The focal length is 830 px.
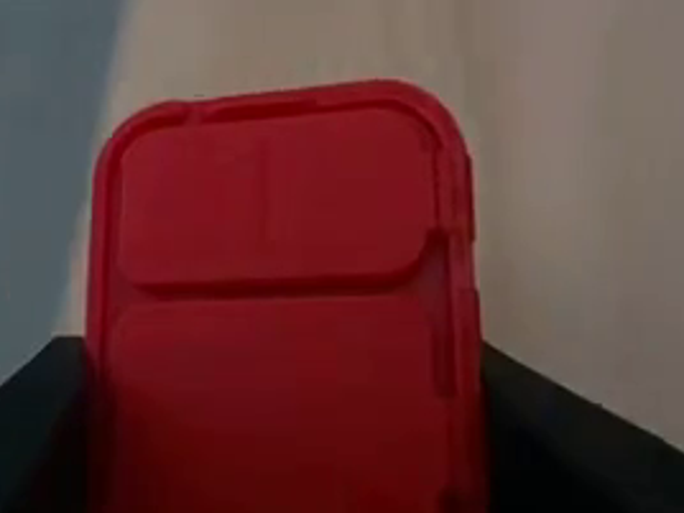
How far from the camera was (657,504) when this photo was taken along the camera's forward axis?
69mm

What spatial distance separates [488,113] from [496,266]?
1.36 inches

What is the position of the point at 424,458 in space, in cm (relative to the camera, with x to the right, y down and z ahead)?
(0.8, 2.1, 8.9)

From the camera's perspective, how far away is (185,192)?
0.323 feet

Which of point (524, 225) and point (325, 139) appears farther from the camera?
point (524, 225)

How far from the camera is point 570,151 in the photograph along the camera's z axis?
7.05 inches

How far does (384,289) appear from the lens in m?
0.095

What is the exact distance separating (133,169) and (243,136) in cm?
1.4

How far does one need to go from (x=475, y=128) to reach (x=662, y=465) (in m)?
0.117

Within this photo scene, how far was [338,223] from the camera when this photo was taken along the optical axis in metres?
0.095

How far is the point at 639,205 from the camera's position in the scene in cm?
17.4

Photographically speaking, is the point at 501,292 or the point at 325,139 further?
the point at 501,292

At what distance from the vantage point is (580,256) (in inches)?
6.80

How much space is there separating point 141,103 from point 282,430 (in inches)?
5.24

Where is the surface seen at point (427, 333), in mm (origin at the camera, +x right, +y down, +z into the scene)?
(9, 8, 93)

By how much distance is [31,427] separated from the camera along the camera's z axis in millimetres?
76

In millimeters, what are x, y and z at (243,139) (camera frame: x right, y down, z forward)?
(-12, -14, 99)

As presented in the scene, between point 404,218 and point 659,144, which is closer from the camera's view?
point 404,218

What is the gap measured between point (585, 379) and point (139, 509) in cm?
10.2

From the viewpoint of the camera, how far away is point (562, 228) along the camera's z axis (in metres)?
0.175

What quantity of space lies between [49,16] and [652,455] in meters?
1.475
